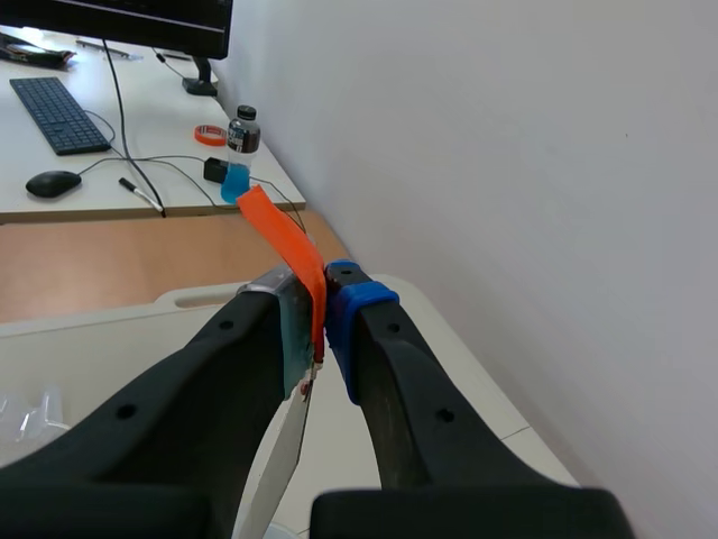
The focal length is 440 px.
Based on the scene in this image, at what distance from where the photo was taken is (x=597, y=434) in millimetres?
577

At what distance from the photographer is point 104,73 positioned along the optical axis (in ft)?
4.378

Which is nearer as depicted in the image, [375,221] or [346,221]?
[375,221]

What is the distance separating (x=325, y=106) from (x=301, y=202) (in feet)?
0.785

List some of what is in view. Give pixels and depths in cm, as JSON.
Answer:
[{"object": "orange handle", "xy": [286, 241], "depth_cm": 11.0}]

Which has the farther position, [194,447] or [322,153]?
[322,153]

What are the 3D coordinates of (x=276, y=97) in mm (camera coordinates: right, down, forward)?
(-252, -479, 1238)

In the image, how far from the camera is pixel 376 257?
3.082 ft

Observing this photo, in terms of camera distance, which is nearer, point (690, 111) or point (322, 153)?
point (690, 111)

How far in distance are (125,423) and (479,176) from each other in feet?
2.230

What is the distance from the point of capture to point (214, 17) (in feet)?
3.858

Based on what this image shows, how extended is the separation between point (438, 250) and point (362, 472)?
0.464m

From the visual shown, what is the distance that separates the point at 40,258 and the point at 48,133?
0.426 metres

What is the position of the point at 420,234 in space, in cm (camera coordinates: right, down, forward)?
(10.1, -6.0, 81.6)

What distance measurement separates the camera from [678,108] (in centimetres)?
46.0

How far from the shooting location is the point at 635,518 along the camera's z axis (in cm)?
54.9

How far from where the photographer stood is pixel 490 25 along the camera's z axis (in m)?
0.633

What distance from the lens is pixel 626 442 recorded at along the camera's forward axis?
1.792ft
